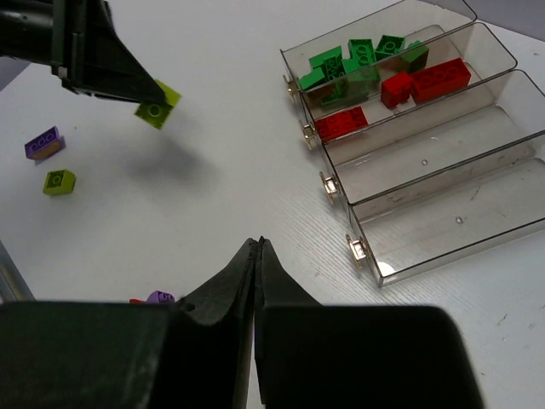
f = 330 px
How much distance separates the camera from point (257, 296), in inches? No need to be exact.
3

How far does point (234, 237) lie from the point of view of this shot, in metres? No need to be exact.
0.43

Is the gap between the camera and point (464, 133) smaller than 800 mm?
Yes

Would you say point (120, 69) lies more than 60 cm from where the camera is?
No

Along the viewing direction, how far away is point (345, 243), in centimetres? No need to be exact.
39

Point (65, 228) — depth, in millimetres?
503

